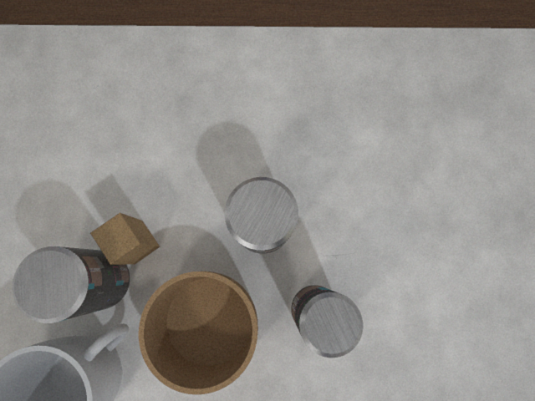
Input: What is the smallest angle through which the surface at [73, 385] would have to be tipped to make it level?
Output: 0°
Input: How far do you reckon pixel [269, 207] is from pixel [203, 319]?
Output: 17.9 cm
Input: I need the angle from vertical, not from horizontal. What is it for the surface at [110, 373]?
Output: 4°
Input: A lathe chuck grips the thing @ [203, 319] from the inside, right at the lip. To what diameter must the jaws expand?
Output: 10.2 cm
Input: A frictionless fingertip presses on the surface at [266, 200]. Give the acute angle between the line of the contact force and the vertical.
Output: 0°
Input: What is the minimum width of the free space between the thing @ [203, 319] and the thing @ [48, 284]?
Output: 4.3 cm
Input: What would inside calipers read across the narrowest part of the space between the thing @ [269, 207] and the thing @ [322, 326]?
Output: 5.2 cm
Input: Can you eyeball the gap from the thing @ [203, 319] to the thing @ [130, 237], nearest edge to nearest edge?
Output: 4.5 cm
